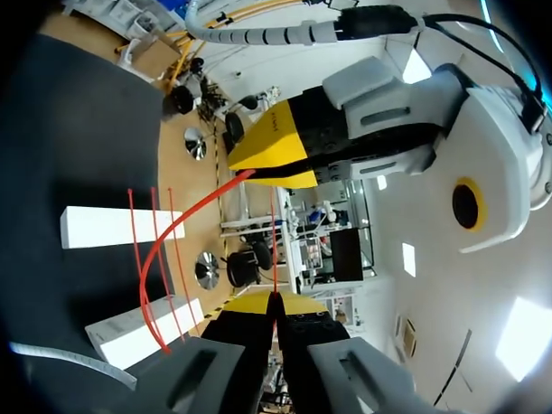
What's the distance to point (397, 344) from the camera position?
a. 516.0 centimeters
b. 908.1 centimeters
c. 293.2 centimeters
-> c
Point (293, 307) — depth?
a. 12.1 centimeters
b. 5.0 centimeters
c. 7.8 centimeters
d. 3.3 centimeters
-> c
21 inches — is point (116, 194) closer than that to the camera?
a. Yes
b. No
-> a
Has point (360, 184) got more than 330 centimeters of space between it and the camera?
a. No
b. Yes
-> b
